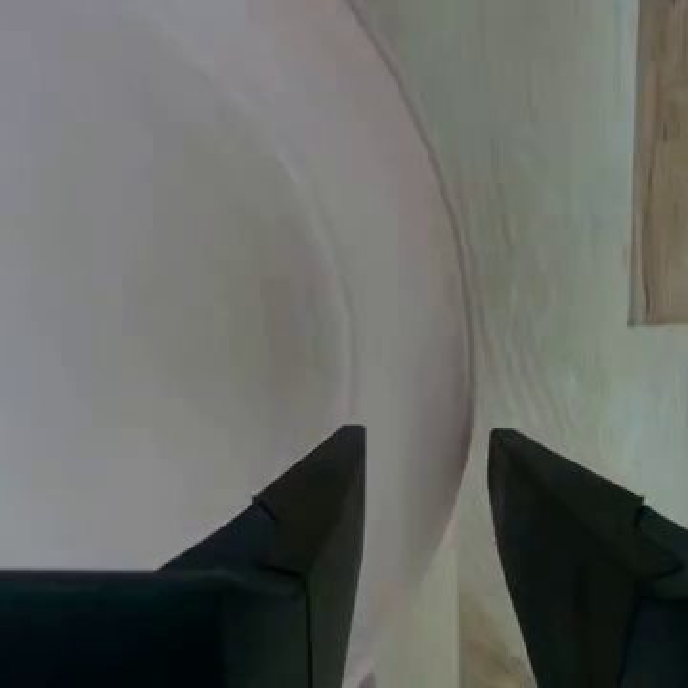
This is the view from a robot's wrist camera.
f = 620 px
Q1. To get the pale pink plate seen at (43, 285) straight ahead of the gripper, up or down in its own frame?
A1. You'd move up.

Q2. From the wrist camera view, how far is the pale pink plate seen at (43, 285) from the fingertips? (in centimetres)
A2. Estimated at 9.6 centimetres.

